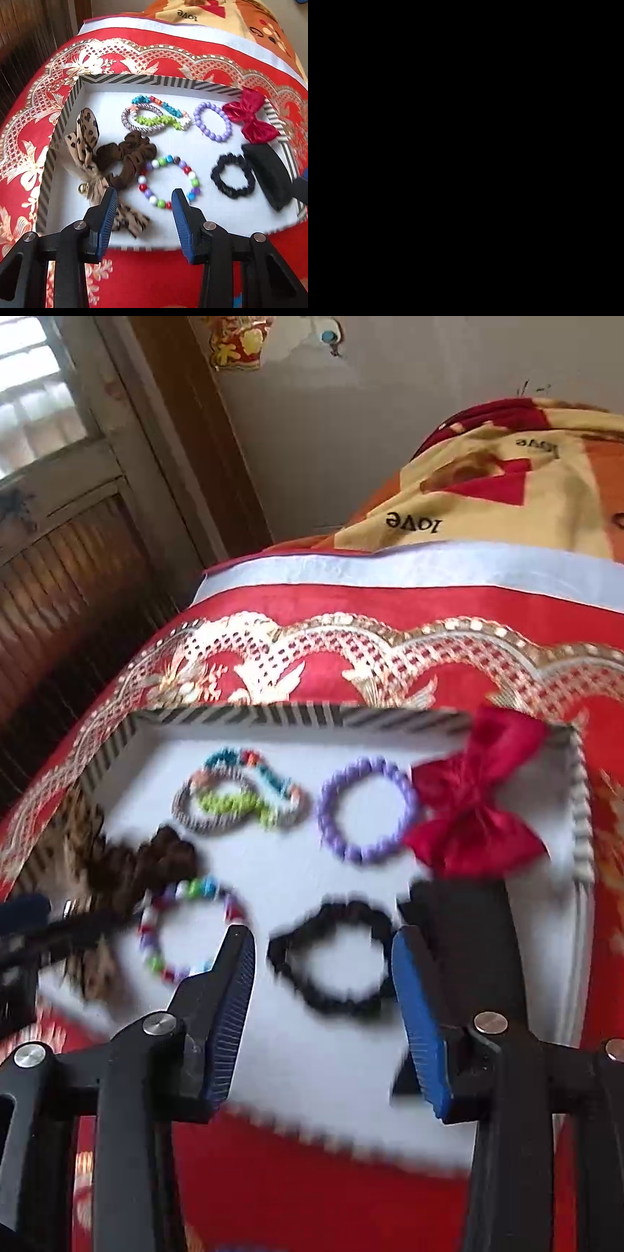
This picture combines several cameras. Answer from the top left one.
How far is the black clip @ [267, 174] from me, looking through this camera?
19.5 cm.
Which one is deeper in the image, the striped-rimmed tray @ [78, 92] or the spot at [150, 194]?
The striped-rimmed tray @ [78, 92].
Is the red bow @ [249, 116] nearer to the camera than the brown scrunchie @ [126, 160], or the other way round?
The brown scrunchie.
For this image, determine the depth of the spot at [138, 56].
29.2 cm.
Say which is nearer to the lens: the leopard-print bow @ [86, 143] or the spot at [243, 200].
The leopard-print bow @ [86, 143].
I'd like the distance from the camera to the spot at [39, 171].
18.8 cm.
